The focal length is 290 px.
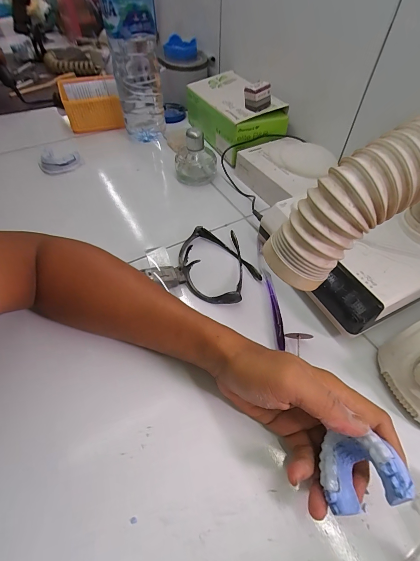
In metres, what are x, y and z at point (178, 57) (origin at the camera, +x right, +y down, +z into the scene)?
(-0.078, -0.560, 0.731)

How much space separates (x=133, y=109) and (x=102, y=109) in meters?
0.090

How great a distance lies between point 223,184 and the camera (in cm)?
55.5

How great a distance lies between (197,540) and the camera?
224 mm

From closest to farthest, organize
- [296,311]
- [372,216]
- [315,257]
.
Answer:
[372,216]
[315,257]
[296,311]

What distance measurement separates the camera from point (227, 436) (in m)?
0.268

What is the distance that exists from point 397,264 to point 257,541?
0.982 ft

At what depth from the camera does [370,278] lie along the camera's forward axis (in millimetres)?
306

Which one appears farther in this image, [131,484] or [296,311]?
[296,311]

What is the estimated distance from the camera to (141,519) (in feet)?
0.762

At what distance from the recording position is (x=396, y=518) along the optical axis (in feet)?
0.760

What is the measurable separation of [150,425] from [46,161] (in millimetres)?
511

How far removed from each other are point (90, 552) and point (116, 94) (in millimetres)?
748

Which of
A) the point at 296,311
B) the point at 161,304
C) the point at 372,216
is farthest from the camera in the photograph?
the point at 296,311

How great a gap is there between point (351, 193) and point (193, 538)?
289 millimetres

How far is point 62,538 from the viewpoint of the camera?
226 millimetres

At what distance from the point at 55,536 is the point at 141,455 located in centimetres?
8.1

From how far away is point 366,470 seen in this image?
0.227 m

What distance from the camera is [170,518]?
0.232 m

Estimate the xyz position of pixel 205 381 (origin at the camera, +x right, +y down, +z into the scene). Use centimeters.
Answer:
(-0.4, 10.5, 29.7)

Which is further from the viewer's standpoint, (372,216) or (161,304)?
(161,304)

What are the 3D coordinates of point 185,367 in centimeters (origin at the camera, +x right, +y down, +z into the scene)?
(-2.5, 9.2, 30.1)

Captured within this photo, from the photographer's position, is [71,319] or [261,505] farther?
[71,319]
